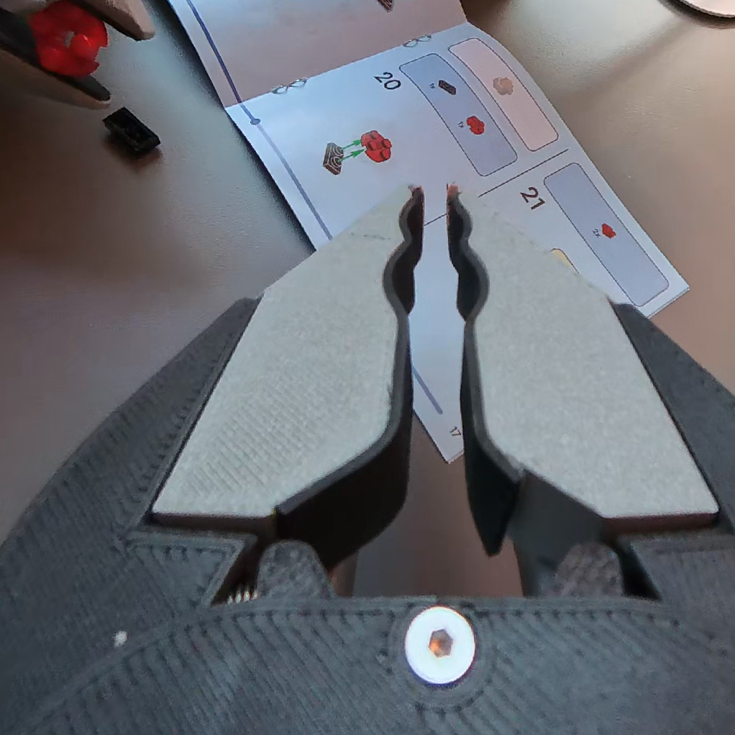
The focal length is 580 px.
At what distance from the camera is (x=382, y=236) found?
11.0 cm

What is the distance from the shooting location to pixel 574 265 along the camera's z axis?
0.598 feet

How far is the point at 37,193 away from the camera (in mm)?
176

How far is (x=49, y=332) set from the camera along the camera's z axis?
16.6cm

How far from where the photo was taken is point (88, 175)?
7.02 inches

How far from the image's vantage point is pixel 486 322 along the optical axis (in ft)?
0.296

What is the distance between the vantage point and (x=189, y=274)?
17.3cm

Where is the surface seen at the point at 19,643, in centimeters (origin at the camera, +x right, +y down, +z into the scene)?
(-3.1, 2.3, 6.4)

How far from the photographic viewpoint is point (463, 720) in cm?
5.2

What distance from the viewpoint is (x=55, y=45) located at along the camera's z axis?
12.1cm

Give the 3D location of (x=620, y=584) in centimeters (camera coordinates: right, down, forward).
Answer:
(2.6, 2.1, 6.1)
